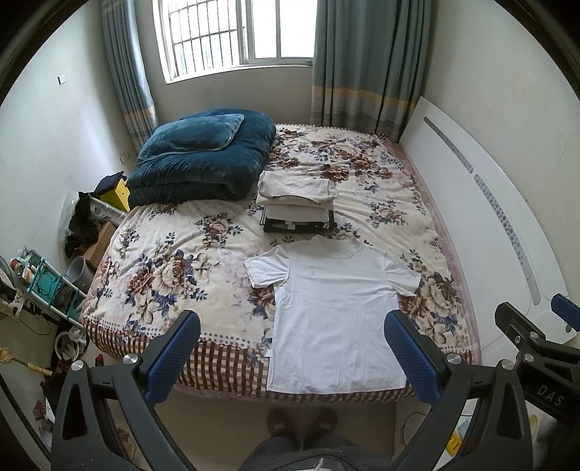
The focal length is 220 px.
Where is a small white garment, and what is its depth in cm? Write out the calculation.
Pixel: (281, 188)
Edges: (257, 187), (338, 192)
Span in pixels = √((338 − 257)² + (192 − 187)²) = 81 px
True span ≈ 33.8 cm
Distance = focal length × true span ÷ span in pixels = 220 × 33.8 ÷ 81 = 91.8 cm
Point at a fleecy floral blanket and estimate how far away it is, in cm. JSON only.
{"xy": [172, 259], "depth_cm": 85.3}
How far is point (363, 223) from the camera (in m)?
0.998
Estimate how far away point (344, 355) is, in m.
0.660
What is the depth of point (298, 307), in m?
0.759
